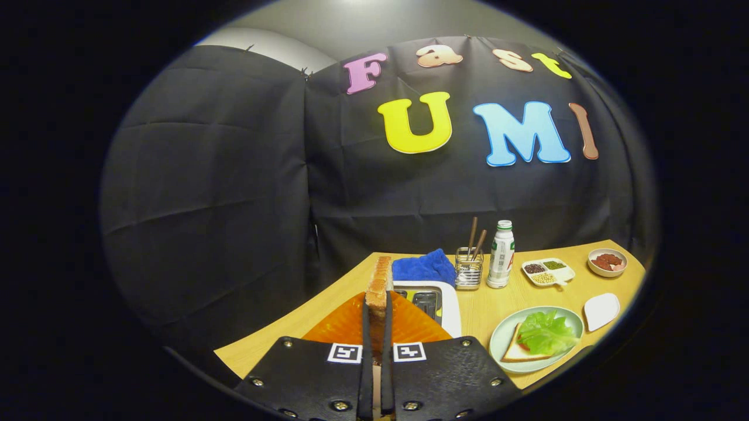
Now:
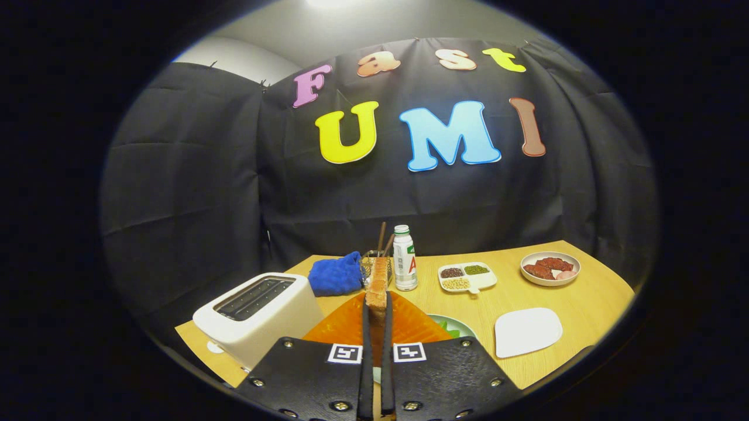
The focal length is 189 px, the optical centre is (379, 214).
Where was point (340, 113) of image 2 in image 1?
[407, 101]
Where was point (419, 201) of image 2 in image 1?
[498, 197]
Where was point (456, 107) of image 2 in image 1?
[527, 106]
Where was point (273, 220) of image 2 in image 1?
[325, 214]
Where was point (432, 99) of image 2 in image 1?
[501, 95]
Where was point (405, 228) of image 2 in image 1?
[508, 223]
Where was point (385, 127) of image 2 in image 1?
[456, 119]
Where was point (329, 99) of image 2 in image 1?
[390, 87]
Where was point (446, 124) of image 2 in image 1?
[520, 121]
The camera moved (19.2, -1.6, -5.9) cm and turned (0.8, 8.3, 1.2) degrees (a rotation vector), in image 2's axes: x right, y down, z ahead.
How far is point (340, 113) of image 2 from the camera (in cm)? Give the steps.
Same point in image 1: (407, 101)
Lens distortion: too large to triangulate
Depth ≈ 74.0 cm
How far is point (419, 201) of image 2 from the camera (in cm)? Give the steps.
Same point in image 1: (498, 197)
Lens distortion: too large to triangulate
Depth ≈ 70.9 cm
